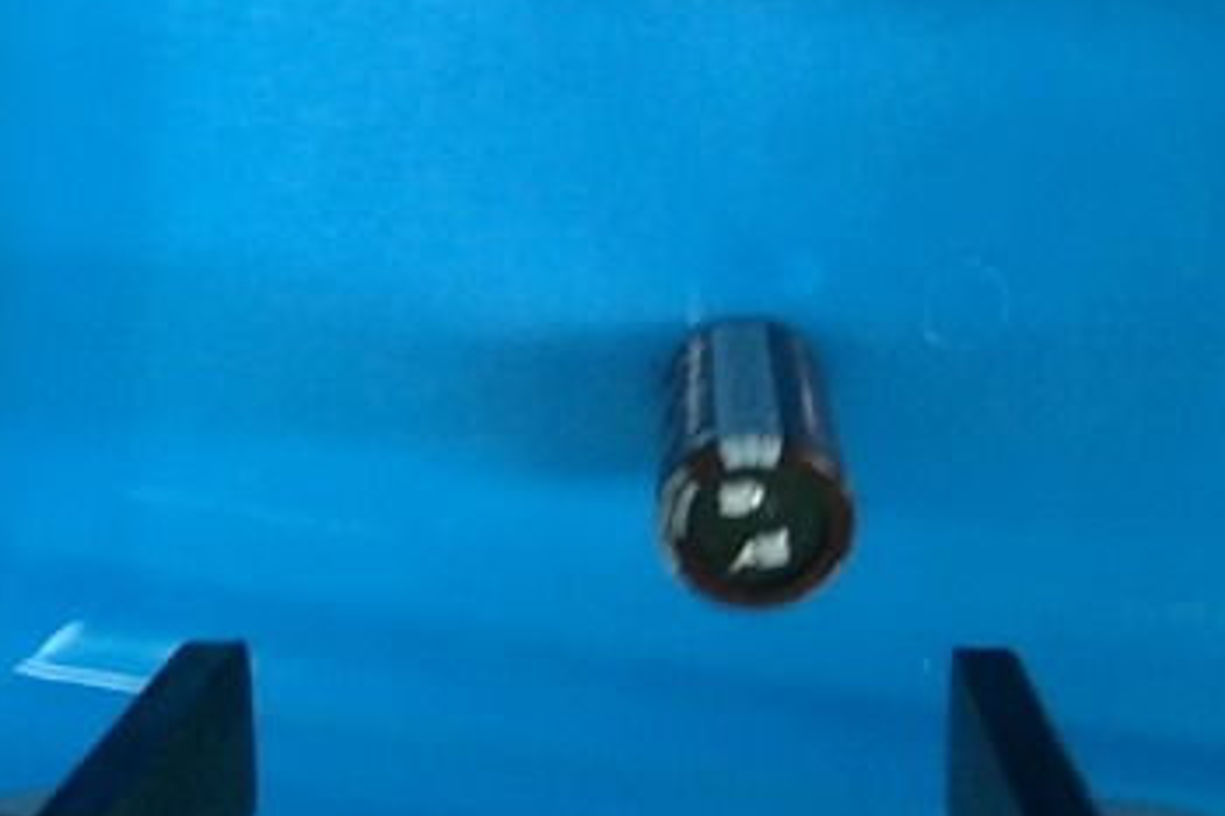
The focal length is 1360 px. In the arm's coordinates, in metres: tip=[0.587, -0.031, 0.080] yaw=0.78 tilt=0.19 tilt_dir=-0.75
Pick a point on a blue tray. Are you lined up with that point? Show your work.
Blue tray: at (253, 71)
Spot straight below the gripper: (621, 433)
Gap right in the image ≈ -0.058 m
Gap up in the image ≈ 0.069 m
Image right, in the arm's axes = (cos(yaw), sin(yaw)) = (cos(0.78), sin(0.78)) = (0.711, 0.703)
Image up, in the arm's axes = (-sin(yaw), cos(yaw)) = (-0.703, 0.711)
Move = gap right × image right + gap up × image up = -0.058 × (0.711, 0.703) + 0.069 × (-0.703, 0.711) = (-0.090, 0.008) m
New position = tip + move = (0.587, -0.031) + (-0.090, 0.008) = (0.497, -0.023) m
Distance to move = √((-0.090)² + 0.008²) = 0.090 m
Lined up (within 0.02 m)? 0.090 ≥ 0.02, so no
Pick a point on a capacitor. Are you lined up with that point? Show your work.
Capacitor: at (754, 464)
Spot straight below the gripper: (621, 433)
Gap right in the image ≈ 0.022 m
Gap up in the image ≈ 0.016 m, after correcting for the viewing angle (in raw pixels, the point is below the landing spot)
Image right, in the arm's axes = (cos(yaw), sin(yaw)) = (cos(0.78), sin(0.78)) = (0.711, 0.703)
Image up, in the arm's axes = (-sin(yaw), cos(yaw)) = (-0.703, 0.711)
Move = gap right × image right + gap up × image up = 0.022 × (0.711, 0.703) + 0.016 × (-0.703, 0.711) = (0.004, 0.027) m
New position = tip + move = (0.587, -0.031) + (0.004, 0.027) = (0.591, -0.004) m
Distance to move = √(0.004² + 0.027²) = 0.027 m
Lined up (within 0.02 m)? 0.027 ≥ 0.02, so no
